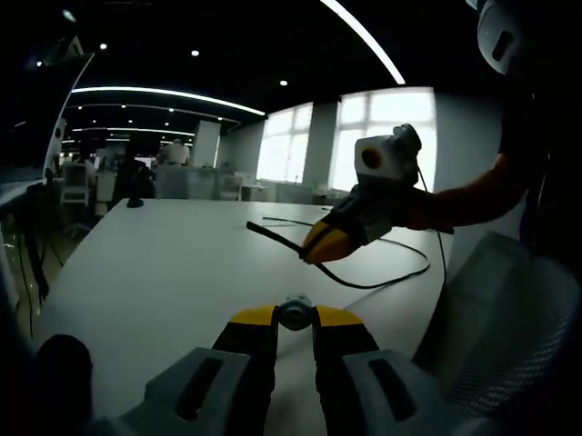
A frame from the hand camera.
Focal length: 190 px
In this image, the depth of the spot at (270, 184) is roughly 4.170 m.
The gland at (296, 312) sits 0.111 m from the camera.
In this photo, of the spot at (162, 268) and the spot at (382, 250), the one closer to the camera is the spot at (162, 268).
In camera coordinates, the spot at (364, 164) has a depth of 0.215 m.
